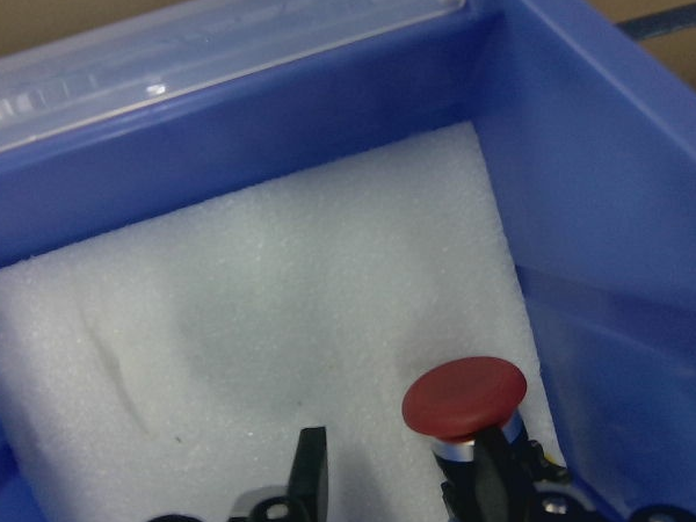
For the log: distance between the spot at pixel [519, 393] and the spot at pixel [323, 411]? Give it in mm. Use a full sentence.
The spot at pixel [323, 411] lies at a distance from the spot at pixel [519, 393] of about 65 mm.

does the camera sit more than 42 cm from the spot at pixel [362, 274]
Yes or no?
No

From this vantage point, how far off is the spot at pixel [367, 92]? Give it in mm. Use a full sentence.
The camera sees the spot at pixel [367, 92] at a depth of 148 mm.

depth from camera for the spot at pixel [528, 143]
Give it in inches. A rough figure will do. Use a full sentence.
The camera sees the spot at pixel [528, 143] at a depth of 6 in.

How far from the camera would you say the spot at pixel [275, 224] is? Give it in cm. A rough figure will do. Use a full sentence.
The spot at pixel [275, 224] lies at roughly 17 cm from the camera.

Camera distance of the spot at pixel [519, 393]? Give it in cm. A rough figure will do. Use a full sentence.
The z-distance from the camera to the spot at pixel [519, 393] is 16 cm.

